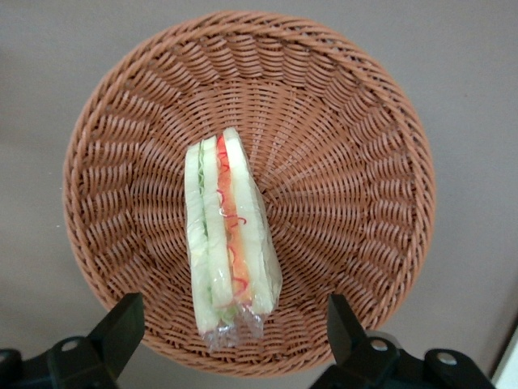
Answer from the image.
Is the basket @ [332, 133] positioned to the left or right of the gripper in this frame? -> Right!
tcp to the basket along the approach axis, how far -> Roughly 13 centimetres ahead of the tips.
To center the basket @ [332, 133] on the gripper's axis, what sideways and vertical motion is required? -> It's 7 centimetres right and 9 centimetres up.
